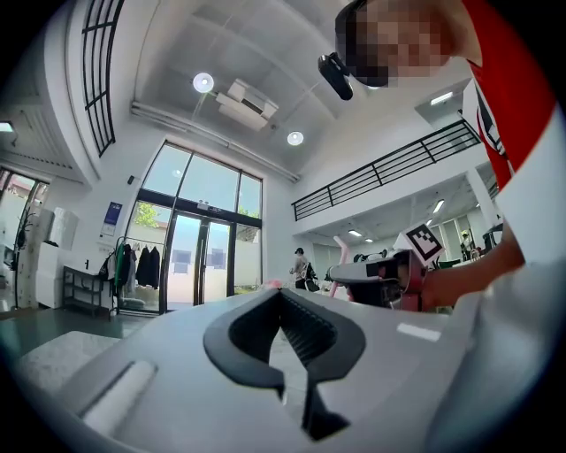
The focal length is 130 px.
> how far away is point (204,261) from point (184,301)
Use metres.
1.02m.
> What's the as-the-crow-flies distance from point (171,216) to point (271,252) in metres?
2.78m.
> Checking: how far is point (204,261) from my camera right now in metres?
2.87m.
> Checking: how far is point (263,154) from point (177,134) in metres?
2.90m.
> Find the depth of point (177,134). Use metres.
2.68m.
